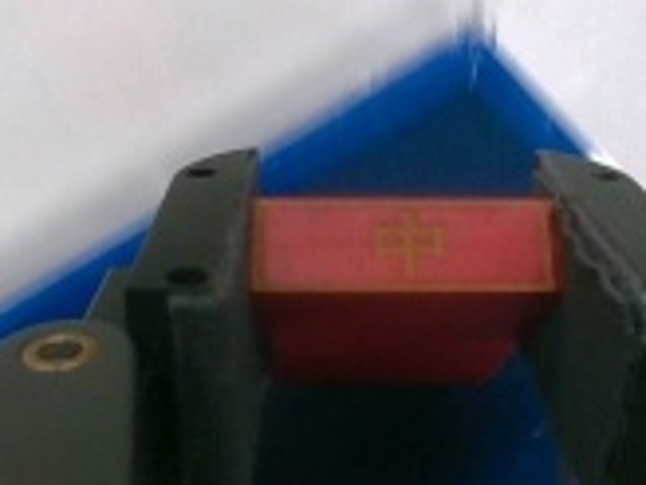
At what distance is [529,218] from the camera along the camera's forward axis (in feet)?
0.331

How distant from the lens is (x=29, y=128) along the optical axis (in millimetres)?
177

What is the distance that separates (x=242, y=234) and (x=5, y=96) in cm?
10.9

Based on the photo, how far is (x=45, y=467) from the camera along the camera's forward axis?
6.2 centimetres

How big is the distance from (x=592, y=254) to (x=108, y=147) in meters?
0.113

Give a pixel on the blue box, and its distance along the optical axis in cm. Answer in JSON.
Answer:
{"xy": [387, 483], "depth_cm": 12.9}

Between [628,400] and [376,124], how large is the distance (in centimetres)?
8.5

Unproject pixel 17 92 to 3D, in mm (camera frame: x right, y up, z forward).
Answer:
(-64, 31, 181)

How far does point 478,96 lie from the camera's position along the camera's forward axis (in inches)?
6.26

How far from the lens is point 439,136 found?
0.156m

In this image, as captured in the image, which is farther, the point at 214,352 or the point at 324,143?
the point at 324,143

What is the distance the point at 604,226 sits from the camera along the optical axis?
9.0 cm

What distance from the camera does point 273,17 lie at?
0.188 metres

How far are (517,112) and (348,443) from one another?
6.8 cm

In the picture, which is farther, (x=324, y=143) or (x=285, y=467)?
(x=324, y=143)

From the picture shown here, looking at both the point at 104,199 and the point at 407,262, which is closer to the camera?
the point at 407,262

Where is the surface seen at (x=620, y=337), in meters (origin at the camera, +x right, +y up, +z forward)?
(0.029, -0.009, 0.082)

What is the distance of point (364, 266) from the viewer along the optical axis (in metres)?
0.097

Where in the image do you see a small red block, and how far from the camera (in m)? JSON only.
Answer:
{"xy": [403, 281], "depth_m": 0.096}
